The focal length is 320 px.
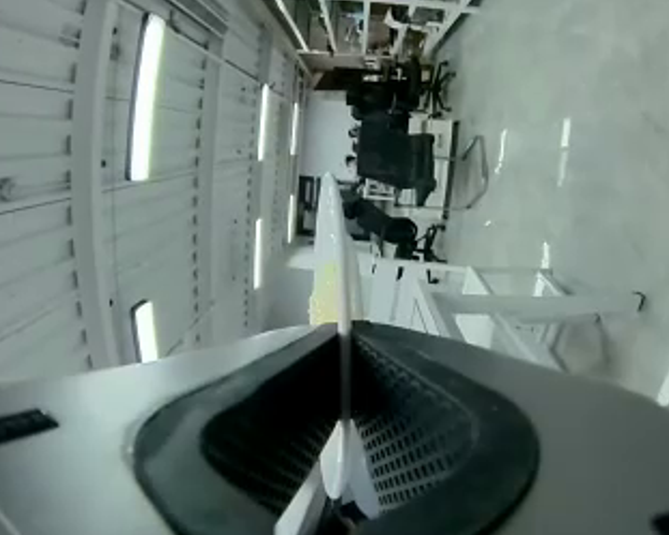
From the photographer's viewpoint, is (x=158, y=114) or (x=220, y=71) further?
(x=220, y=71)

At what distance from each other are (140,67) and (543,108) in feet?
8.32

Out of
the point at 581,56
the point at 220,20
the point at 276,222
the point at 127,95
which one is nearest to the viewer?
the point at 581,56

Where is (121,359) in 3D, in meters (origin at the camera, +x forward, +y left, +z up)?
(2.835, 1.936, -0.942)

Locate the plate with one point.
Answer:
(334,254)

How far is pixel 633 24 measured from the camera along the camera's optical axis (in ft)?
2.18

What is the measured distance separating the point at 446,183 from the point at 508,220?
47.95 inches

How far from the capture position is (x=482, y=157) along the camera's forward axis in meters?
2.20

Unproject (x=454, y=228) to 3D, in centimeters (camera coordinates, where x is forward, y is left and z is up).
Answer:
(289.7, -110.8, 32.3)

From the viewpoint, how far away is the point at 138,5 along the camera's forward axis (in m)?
1.87

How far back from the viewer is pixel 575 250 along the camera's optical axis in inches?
47.83

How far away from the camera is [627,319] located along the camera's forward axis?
36.50 inches

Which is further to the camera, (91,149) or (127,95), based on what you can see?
(127,95)

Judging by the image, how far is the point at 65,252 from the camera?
6.520 ft

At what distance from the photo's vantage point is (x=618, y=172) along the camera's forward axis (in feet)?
3.02

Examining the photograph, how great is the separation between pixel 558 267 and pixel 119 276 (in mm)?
3191

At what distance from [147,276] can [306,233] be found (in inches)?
91.18

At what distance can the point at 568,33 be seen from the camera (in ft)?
3.37
